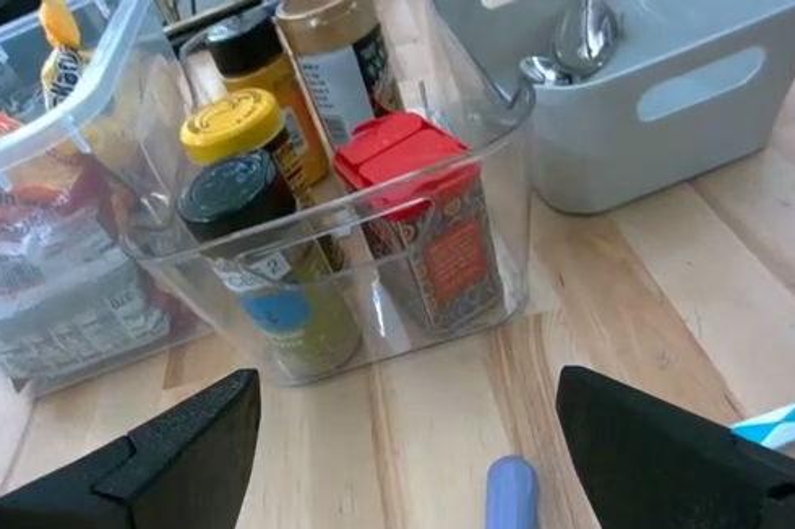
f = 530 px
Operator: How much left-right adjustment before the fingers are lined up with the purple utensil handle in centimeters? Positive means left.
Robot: -4.4
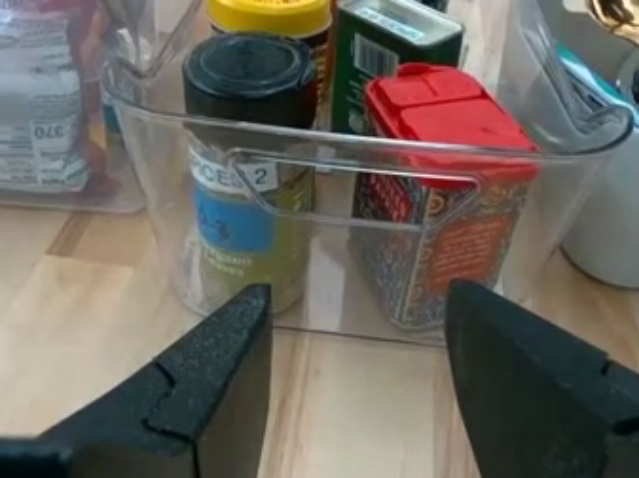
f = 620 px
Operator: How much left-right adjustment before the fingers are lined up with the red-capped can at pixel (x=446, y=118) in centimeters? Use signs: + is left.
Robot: -3.9
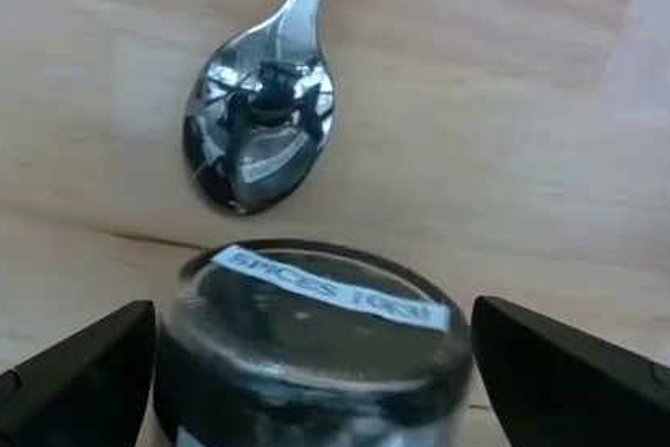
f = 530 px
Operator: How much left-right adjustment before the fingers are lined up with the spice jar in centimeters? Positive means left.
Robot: 0.5
